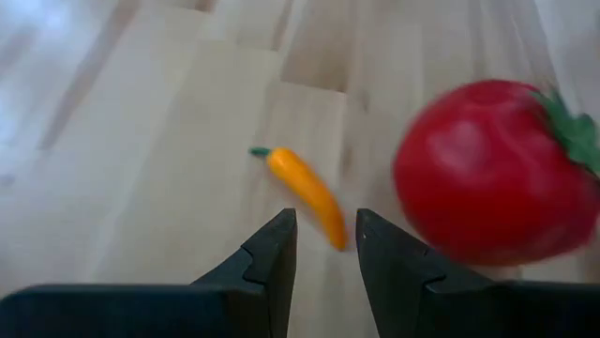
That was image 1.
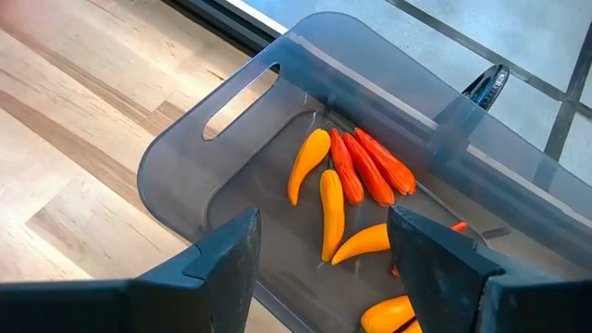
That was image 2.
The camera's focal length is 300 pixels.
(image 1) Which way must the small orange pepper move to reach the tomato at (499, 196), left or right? right
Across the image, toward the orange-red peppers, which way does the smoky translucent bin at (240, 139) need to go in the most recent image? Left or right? right
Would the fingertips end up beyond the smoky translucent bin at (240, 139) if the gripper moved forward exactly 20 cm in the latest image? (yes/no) yes
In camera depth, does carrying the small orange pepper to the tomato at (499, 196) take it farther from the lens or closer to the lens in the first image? closer
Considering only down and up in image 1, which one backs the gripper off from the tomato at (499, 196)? down
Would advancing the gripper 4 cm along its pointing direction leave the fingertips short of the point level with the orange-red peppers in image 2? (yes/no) yes
